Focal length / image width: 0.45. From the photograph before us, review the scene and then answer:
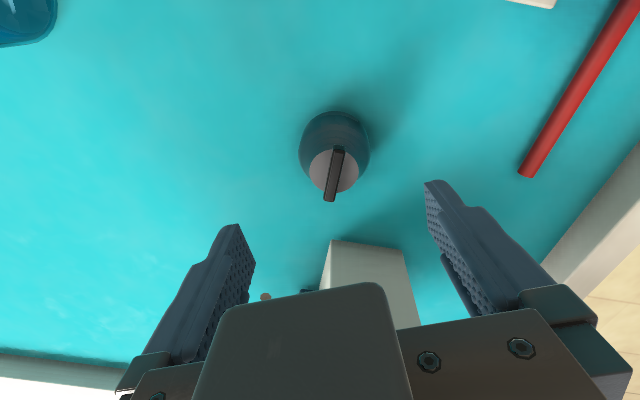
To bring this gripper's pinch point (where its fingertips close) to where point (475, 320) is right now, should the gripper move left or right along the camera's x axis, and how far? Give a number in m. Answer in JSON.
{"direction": "right", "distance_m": 0.027}

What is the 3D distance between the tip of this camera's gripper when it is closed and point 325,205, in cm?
10.8

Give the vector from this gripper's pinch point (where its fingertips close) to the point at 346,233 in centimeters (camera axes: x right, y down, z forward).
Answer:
(1.8, 1.8, 12.4)

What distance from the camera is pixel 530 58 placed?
0.639ft

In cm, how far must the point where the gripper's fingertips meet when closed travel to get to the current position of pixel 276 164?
10.6

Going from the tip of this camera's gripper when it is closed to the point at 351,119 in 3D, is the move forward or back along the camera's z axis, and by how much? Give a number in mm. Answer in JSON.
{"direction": "forward", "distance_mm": 54}

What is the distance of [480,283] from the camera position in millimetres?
89

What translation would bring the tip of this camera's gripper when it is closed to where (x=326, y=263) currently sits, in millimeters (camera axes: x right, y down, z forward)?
(-1, 48, 133)

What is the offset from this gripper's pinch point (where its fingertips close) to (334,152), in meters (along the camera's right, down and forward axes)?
(0.002, -0.042, 0.021)

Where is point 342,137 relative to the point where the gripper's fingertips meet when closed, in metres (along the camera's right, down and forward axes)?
(0.007, -0.054, 0.037)

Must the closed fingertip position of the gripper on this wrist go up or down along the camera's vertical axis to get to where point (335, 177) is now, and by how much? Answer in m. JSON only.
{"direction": "up", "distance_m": 0.027}

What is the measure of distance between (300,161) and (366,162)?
47 mm

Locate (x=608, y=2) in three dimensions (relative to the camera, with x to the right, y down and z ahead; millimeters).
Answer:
(170, -116, 177)

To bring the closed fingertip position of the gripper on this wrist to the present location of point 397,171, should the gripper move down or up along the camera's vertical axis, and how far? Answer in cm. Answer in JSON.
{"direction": "up", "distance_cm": 3.7}

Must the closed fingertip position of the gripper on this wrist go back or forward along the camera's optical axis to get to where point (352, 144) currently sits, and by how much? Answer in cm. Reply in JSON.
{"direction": "forward", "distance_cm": 3.8}

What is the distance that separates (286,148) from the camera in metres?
0.237

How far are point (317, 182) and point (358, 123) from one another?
0.054m

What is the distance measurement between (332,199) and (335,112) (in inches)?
2.58

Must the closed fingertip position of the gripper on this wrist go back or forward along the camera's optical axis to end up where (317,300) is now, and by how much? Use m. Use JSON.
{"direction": "back", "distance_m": 0.105}

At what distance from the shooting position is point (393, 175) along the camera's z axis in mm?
246
